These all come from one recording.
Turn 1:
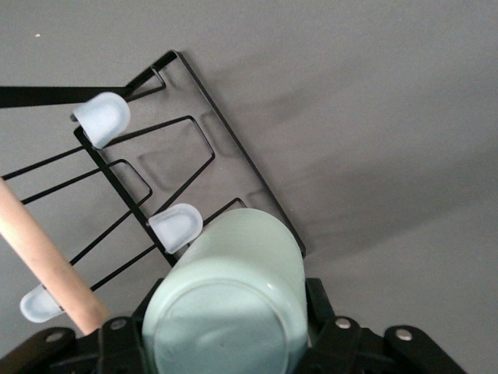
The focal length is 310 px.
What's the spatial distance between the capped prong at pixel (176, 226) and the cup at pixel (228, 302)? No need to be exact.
2 in
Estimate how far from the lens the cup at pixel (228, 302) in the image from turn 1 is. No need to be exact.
5 in
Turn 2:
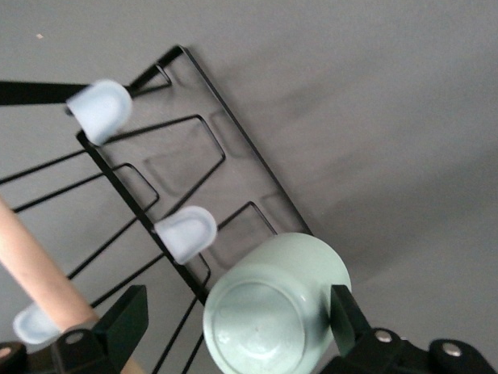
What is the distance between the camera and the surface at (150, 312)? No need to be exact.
13 in
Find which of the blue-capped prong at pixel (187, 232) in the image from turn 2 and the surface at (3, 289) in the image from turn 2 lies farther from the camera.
The surface at (3, 289) in the image from turn 2
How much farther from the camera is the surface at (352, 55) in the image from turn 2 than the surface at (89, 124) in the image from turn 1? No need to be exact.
4 in
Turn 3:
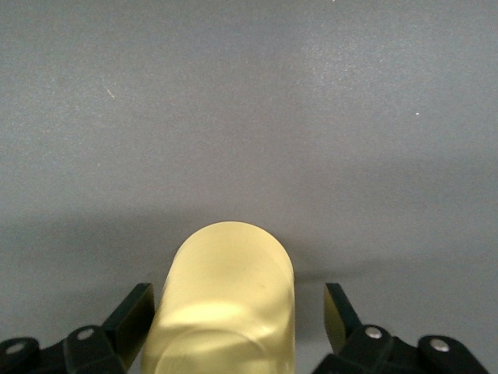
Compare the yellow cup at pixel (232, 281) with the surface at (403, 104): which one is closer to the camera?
The yellow cup at pixel (232, 281)
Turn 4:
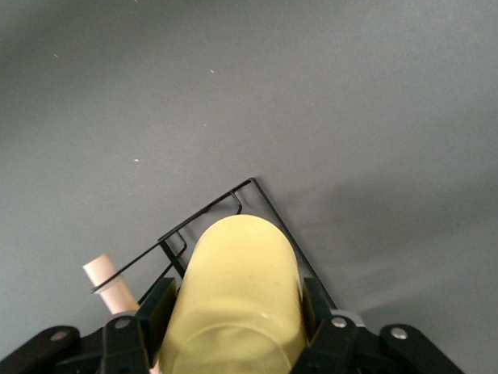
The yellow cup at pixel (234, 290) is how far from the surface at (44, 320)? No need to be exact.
16 in
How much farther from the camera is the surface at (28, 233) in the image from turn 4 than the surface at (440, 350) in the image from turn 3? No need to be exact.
12 in
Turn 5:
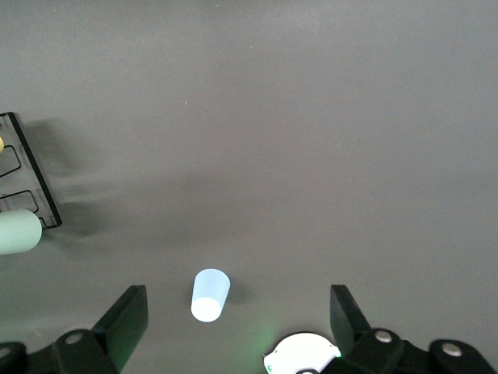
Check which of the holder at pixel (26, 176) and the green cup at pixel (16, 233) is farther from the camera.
The holder
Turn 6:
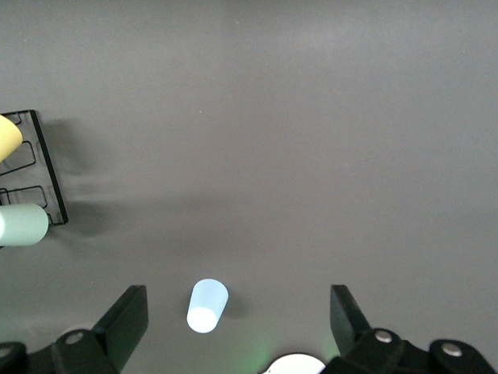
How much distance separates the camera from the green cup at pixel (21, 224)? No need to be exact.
20 in
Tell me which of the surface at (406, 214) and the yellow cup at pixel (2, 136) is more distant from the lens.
The surface at (406, 214)
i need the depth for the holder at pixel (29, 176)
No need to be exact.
24 in
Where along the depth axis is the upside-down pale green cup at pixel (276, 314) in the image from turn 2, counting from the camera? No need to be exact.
6 in
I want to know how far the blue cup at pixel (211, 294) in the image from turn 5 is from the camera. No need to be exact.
23 in
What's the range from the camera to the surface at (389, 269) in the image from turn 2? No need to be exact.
11 in
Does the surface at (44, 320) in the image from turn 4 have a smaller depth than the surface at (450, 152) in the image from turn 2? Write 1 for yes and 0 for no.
0
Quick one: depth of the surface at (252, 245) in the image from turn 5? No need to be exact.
25 in
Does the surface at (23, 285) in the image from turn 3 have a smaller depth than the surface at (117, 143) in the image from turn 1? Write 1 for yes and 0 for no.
1
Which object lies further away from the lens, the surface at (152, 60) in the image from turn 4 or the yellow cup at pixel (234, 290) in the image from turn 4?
The surface at (152, 60) in the image from turn 4
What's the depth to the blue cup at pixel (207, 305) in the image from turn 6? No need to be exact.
23 in
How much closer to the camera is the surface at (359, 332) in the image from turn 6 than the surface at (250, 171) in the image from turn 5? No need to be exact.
19 in
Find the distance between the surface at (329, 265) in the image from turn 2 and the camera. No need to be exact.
7 in
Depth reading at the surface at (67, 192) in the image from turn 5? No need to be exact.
24 in
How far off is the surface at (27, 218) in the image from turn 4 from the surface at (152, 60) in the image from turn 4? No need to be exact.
10 in
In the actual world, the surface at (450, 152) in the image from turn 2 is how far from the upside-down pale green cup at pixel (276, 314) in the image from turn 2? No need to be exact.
8 in
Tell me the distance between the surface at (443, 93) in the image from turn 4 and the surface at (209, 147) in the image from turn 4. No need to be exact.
9 in
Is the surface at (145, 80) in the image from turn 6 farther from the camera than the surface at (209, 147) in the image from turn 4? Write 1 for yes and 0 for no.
1
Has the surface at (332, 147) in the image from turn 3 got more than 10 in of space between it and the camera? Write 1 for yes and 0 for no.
0
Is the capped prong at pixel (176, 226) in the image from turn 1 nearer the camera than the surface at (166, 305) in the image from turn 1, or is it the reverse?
The surface at (166, 305) in the image from turn 1
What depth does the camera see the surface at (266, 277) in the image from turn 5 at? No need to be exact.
26 in
